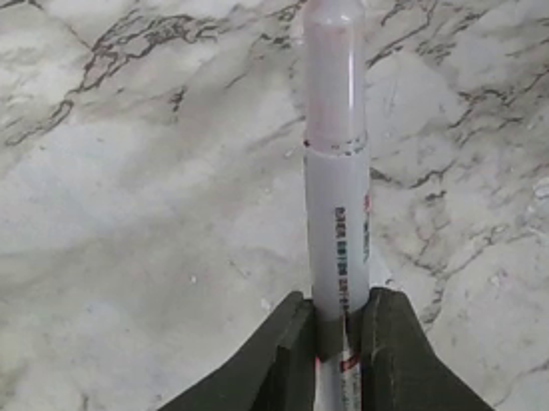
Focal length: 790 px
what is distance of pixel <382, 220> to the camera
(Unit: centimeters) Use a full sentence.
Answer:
The depth of pixel <382, 220> is 24.6 centimeters.
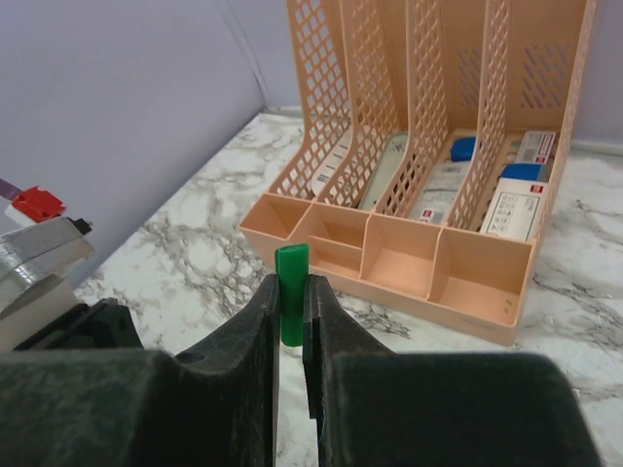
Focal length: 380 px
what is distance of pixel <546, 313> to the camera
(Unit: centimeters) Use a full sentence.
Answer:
The depth of pixel <546, 313> is 37.9 centimeters.
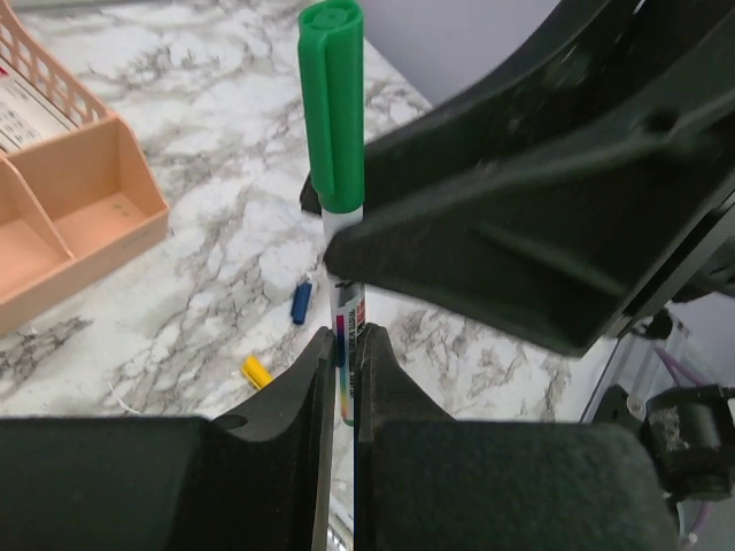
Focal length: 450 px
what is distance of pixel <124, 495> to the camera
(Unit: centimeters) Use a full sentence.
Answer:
The depth of pixel <124, 495> is 3.0 centimeters.
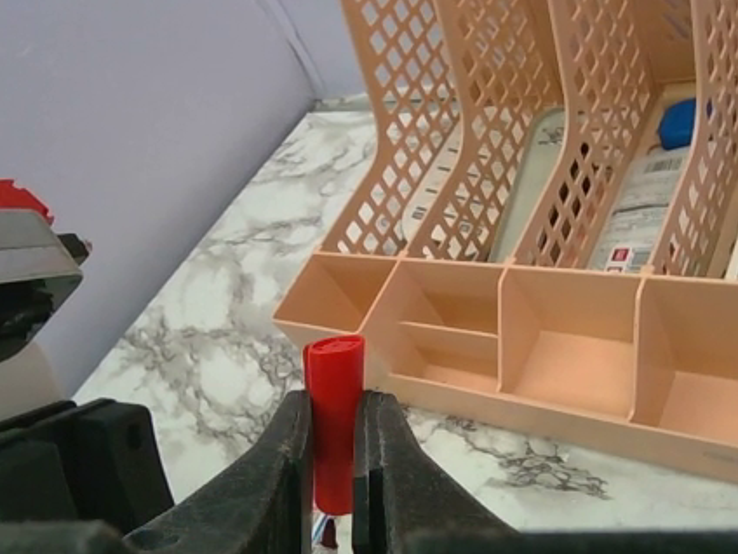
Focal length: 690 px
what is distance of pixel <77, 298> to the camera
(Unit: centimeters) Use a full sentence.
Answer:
The depth of pixel <77, 298> is 73.6 centimeters.
